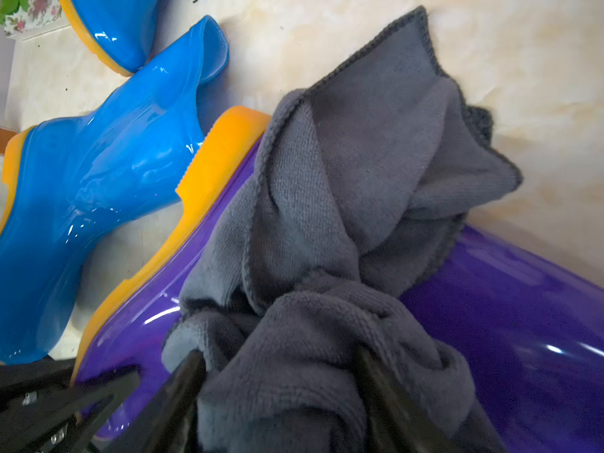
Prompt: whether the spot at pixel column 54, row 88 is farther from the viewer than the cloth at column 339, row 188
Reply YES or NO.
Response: YES.

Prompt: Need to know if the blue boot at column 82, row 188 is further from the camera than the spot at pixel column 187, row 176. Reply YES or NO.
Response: YES.

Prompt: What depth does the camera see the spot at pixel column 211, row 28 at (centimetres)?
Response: 19.7 centimetres.

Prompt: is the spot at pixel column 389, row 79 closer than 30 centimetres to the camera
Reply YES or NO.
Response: YES.

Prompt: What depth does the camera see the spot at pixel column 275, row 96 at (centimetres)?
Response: 20.1 centimetres.

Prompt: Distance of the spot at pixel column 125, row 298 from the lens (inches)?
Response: 5.4 inches.

